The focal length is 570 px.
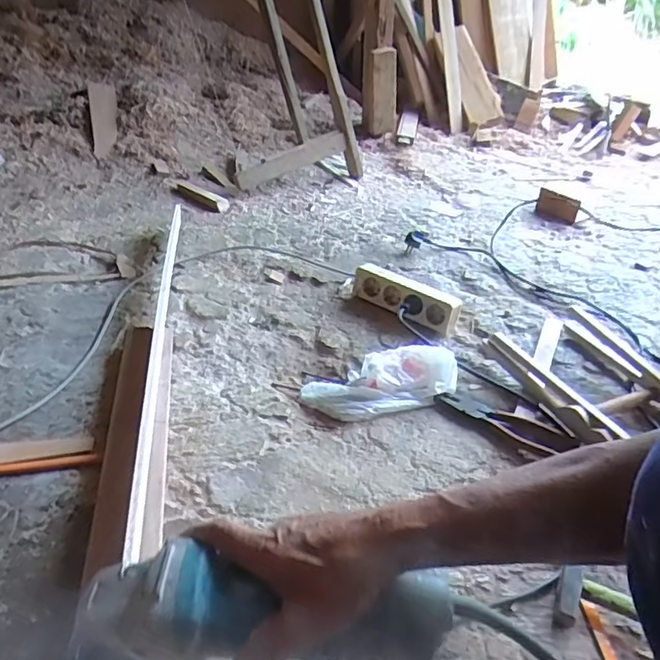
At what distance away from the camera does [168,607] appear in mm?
359

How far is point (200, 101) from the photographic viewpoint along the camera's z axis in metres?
1.700

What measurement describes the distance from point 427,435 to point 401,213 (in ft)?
2.498

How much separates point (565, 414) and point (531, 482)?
43.7 centimetres

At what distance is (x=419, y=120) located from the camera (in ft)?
6.426

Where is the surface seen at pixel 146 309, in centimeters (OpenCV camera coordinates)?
(-30.8, -3.5, 95.5)

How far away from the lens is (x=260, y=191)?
1439mm

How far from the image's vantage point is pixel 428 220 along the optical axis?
53.45 inches

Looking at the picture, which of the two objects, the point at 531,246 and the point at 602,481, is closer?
the point at 602,481

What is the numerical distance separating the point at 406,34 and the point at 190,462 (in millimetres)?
1759

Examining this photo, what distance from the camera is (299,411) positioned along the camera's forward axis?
0.788 m

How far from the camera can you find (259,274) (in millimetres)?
1108

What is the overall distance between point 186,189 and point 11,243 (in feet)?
1.428

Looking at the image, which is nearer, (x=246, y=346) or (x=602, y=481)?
(x=602, y=481)

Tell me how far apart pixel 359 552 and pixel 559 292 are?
2.888ft

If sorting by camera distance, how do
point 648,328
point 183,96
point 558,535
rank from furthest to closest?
point 183,96, point 648,328, point 558,535

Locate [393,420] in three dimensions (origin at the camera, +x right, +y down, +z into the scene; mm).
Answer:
(87, 123, 775)

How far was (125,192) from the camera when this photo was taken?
1382 mm

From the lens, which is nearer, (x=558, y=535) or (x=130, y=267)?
(x=558, y=535)

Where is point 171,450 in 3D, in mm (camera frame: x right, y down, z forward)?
(-195, 149, 700)

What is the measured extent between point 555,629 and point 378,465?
0.253 m

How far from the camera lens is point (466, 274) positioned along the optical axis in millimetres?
1150

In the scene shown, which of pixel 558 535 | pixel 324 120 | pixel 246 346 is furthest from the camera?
pixel 324 120
